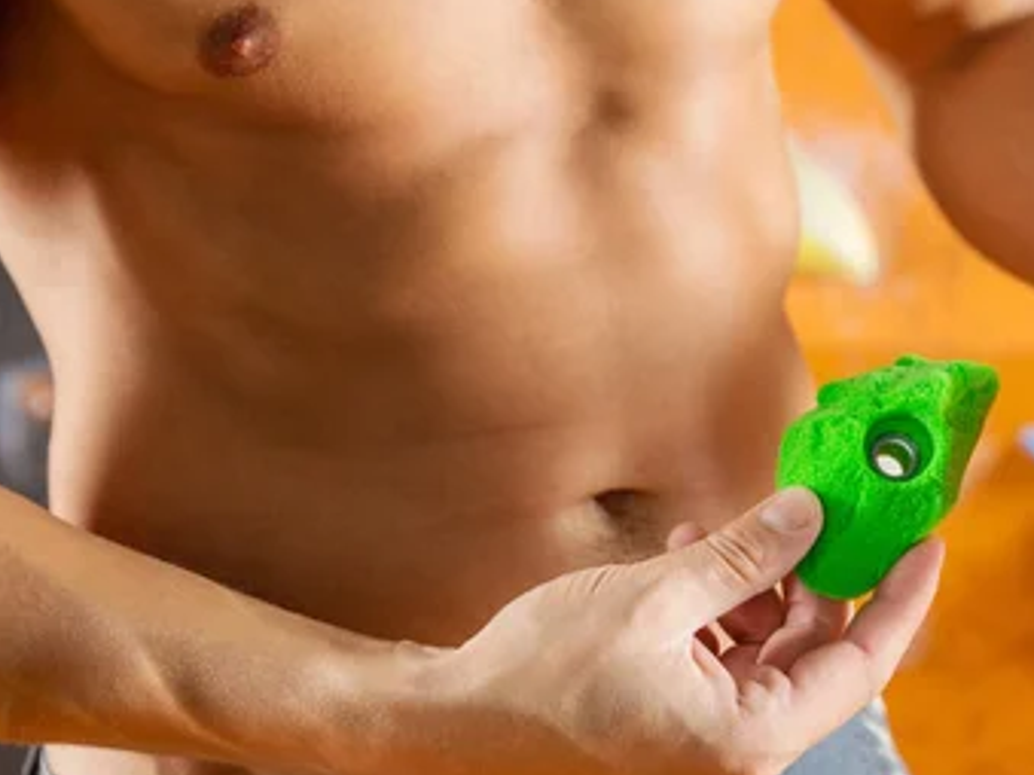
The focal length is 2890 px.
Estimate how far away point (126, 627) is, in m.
1.096
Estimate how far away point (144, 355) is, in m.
1.234
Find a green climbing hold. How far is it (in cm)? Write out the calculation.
Position in the image: (883, 465)
Edges: (806, 584), (950, 361)
Apparent size = sqrt((950 - 806)**2 + (584 - 361)**2) = 265 px
True size ~ 10.3 cm
Distance = focal length * true size / apparent size = 2890 * 10.3 / 265 = 112.3 cm
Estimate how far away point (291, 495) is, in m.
1.235
